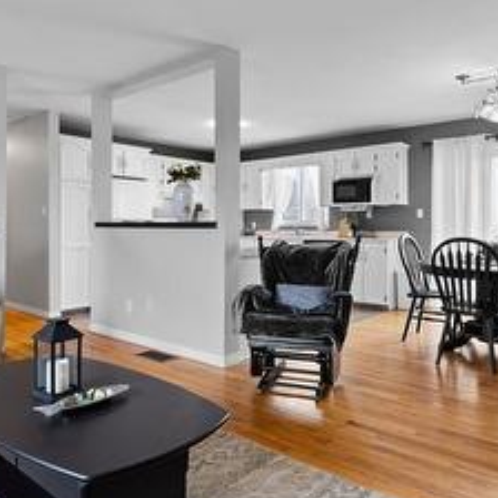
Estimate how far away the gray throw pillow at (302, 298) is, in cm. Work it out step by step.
Opposite edges: (275, 297), (330, 300)
Physical span ~ 38.4 cm
Apparent span = sqrt((330 - 275)**2 + (300 - 297)**2) = 55 px
Focal length ~ 500 px
Distance = focal length * physical span / apparent span = 500 * 38.4 / 55 = 349.1 cm
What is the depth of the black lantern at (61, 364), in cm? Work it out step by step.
Opposite edges: (57, 316), (57, 399)
Physical span ~ 30.5 cm
Apparent span = 399 - 316 = 83 px
Distance = focal length * physical span / apparent span = 500 * 30.5 / 83 = 183.7 cm
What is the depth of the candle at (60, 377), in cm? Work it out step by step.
Opposite edges: (58, 357), (58, 393)
Physical span ~ 13.2 cm
Apparent span = 393 - 357 = 36 px
Distance = focal length * physical span / apparent span = 500 * 13.2 / 36 = 183.3 cm
